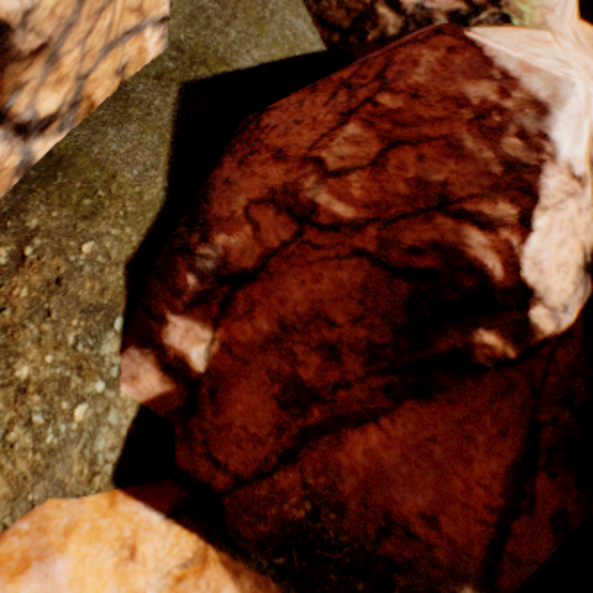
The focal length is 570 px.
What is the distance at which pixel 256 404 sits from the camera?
7.64 meters

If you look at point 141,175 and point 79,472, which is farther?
point 141,175

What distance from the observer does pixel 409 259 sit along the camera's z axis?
7.14 m

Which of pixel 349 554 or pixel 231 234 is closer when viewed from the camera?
pixel 349 554

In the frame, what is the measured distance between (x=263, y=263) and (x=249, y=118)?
9.68 ft

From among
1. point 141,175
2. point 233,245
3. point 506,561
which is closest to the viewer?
point 506,561

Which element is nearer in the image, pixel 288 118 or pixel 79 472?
pixel 79 472

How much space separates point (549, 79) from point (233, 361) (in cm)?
558

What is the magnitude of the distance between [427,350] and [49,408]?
15.0ft

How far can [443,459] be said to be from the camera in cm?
706

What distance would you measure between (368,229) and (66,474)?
4.72 metres

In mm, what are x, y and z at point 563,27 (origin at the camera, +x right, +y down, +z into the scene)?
(5637, -5791, 12223)

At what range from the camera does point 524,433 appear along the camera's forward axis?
23.7ft

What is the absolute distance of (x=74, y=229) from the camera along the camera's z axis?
25.7 ft

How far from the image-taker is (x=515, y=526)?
706 centimetres

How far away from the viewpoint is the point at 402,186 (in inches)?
294

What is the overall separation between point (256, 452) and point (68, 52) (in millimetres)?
5621

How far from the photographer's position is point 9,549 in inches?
252

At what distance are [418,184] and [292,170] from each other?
1.77m

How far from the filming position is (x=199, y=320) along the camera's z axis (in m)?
7.60

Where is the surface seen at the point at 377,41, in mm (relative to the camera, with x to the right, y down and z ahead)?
(1559, -4941, 10651)

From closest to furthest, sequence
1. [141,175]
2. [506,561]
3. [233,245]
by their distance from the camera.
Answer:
[506,561] < [233,245] < [141,175]

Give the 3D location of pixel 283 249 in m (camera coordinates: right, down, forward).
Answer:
(-0.21, -0.68, 7.71)
